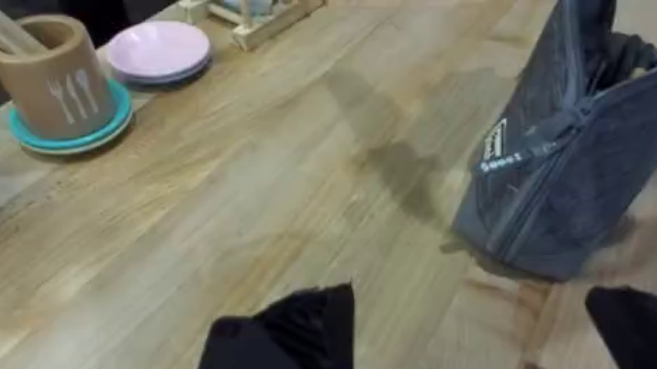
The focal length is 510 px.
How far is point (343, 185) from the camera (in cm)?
34.3
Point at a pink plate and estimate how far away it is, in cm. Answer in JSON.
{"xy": [160, 48], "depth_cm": 41.4}
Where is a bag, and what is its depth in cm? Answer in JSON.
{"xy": [590, 127], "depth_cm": 26.5}
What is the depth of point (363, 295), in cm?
29.1
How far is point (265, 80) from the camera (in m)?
0.410
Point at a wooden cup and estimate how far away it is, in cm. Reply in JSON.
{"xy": [54, 82], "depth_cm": 31.2}
